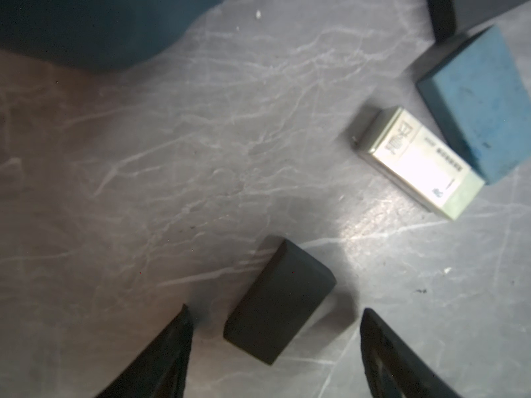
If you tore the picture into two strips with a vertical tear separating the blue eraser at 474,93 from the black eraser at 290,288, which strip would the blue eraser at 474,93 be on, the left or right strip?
right
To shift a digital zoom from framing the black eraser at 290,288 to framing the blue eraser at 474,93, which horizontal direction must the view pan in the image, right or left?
right
